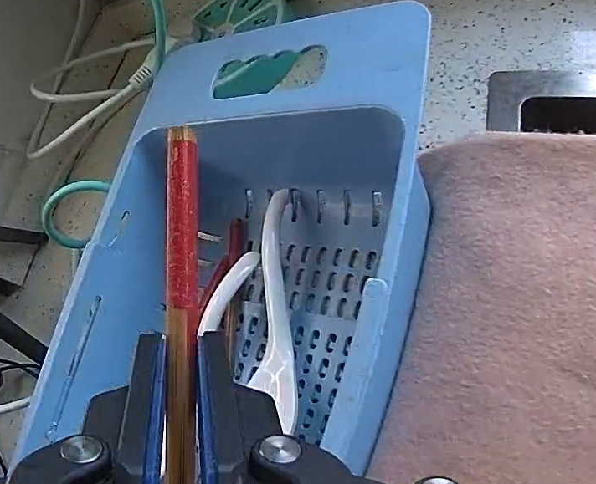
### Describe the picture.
A black gripper holds a wooden stick with a red end over a blue plastic basket containing white spoons, beside a pinkish cloth on a speckled surface.

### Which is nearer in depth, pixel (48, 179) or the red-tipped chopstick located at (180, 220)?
It's the red-tipped chopstick located at (180, 220).

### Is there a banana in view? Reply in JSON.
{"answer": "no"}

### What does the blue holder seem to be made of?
Plastic

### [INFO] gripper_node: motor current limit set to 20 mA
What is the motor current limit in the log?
The motor current limit is 20 mA.

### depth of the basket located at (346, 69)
23.5 cm, roughly.

